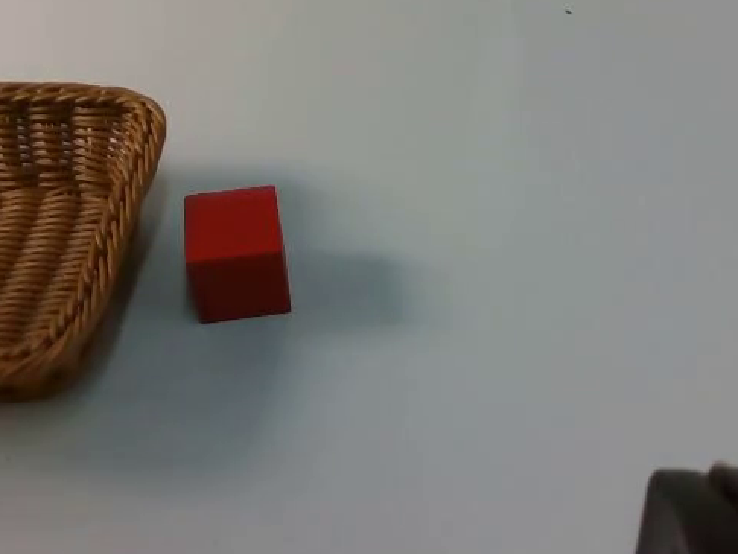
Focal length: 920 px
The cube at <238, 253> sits 18 in from the camera.
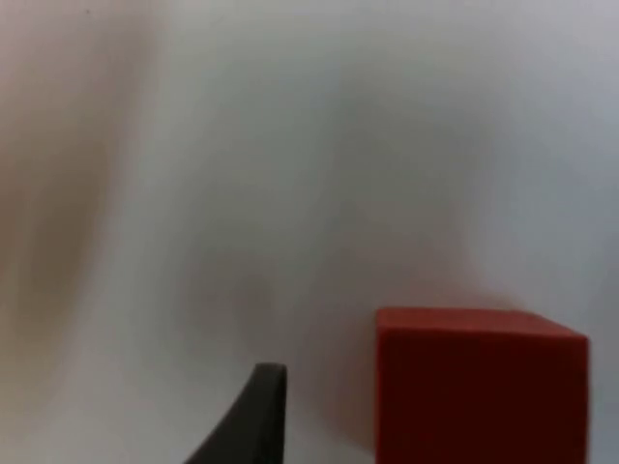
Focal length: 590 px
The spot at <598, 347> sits 7 in from the camera.
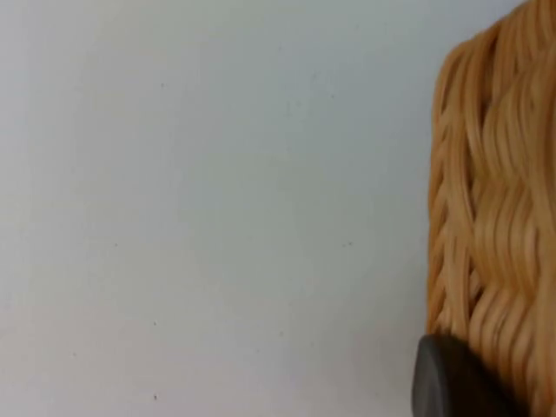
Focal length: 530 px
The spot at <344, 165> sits 7 in from the camera.
